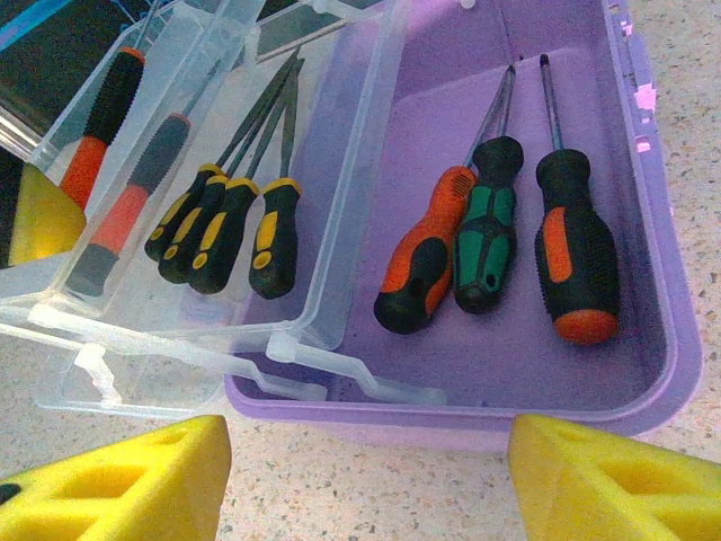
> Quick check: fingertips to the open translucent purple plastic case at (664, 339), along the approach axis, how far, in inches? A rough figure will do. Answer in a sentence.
Along the tool axis, the open translucent purple plastic case at (664, 339) sits beyond the tool tip by 1 inch.
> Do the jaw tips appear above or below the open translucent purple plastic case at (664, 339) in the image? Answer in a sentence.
The jaw tips appear below the open translucent purple plastic case at (664, 339) in the image.
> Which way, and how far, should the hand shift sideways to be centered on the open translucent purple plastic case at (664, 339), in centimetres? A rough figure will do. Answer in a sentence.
The left/right displacement of the open translucent purple plastic case at (664, 339) relative to the tool tip is 7 centimetres right.
